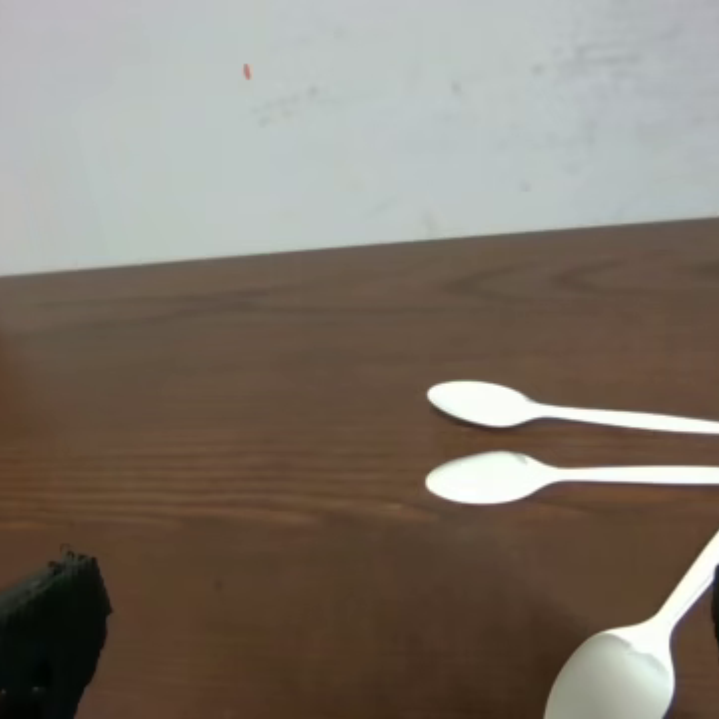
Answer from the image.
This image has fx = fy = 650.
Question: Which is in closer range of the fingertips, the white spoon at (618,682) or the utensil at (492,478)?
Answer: white spoon

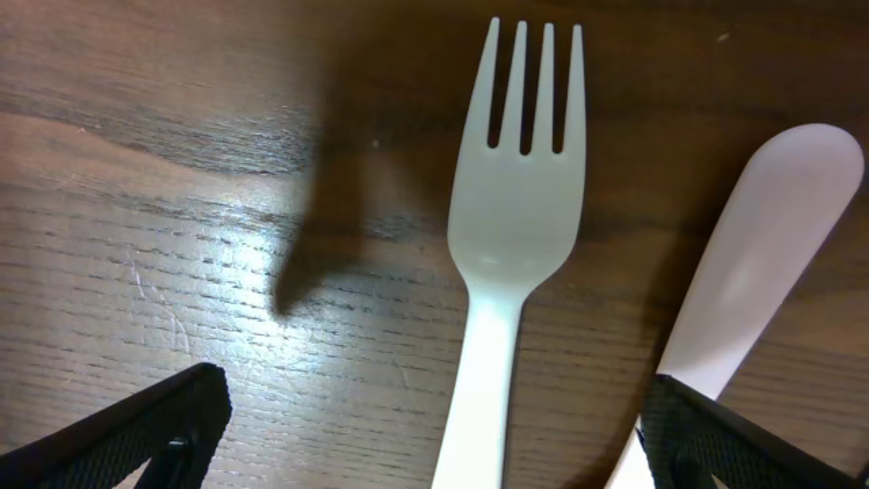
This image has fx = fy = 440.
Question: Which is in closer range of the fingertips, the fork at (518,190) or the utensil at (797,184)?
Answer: fork

